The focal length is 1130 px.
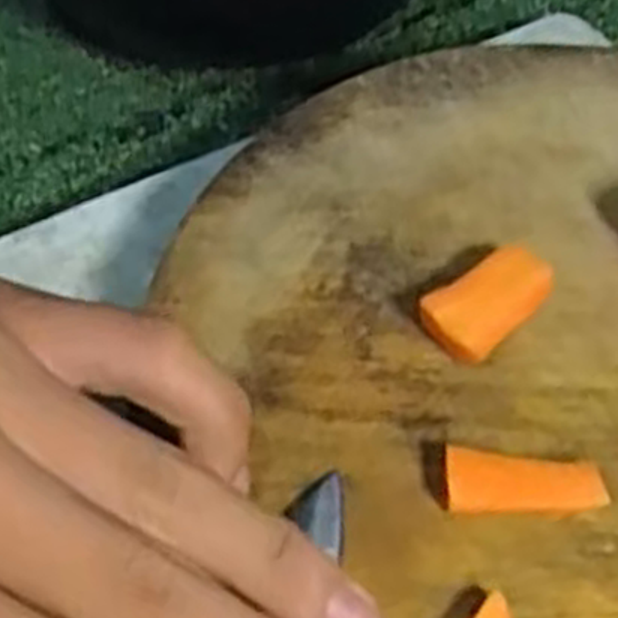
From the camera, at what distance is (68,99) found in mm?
330

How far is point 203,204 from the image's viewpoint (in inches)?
10.53

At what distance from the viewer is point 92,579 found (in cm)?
16.9

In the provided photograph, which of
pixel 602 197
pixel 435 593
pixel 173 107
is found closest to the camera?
pixel 435 593

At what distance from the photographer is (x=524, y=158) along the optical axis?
28.9cm

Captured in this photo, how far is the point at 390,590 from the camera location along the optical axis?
21.8 cm

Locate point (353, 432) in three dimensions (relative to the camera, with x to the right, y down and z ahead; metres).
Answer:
(0.008, 0.025, 0.236)

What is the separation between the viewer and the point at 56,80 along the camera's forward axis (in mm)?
332

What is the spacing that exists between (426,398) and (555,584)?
4.3 cm

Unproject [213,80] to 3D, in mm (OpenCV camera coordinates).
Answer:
(-29, -70, 341)

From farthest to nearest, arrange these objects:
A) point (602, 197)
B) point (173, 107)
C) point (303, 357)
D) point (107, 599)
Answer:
point (173, 107)
point (602, 197)
point (303, 357)
point (107, 599)

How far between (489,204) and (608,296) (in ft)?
0.112

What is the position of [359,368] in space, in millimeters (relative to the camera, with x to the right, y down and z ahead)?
(10, 12, 246)

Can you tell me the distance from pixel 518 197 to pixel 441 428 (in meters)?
0.070

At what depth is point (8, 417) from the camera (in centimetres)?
17.3

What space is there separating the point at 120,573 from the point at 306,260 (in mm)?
107

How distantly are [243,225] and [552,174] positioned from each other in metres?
0.080

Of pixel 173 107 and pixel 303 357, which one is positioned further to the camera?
pixel 173 107

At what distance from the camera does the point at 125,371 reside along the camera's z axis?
7.63 inches

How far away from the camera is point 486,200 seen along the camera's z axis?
0.280 meters

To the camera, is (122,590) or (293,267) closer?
(122,590)

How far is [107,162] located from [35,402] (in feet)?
0.461

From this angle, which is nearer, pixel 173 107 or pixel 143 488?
pixel 143 488
